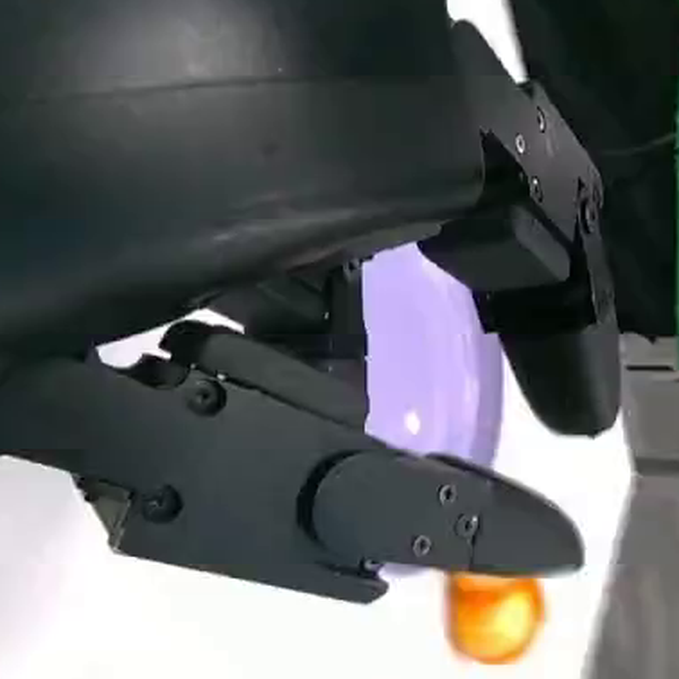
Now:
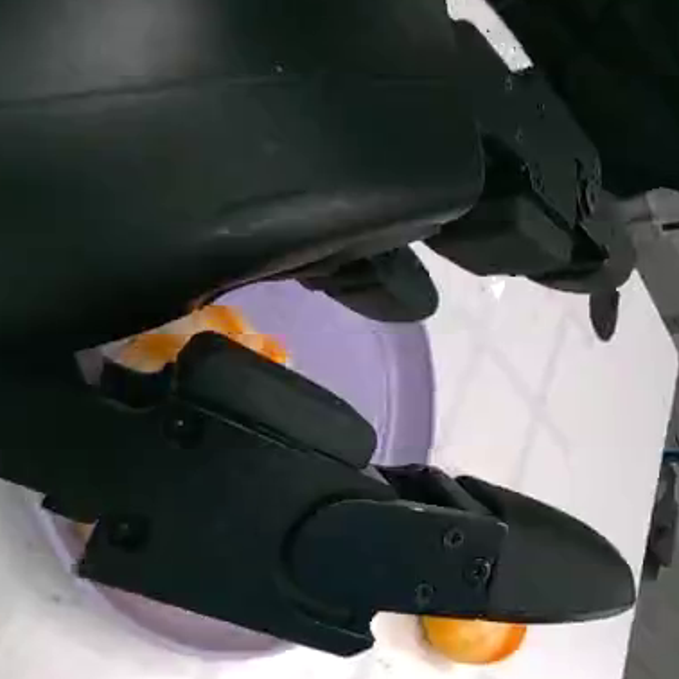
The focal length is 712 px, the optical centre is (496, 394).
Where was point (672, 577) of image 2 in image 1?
out of view
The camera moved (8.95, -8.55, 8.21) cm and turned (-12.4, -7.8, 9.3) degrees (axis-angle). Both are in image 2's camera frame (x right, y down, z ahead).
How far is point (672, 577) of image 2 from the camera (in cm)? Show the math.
Same point in image 1: out of view, so can't triangulate
Depth by eye: about 271.6 cm
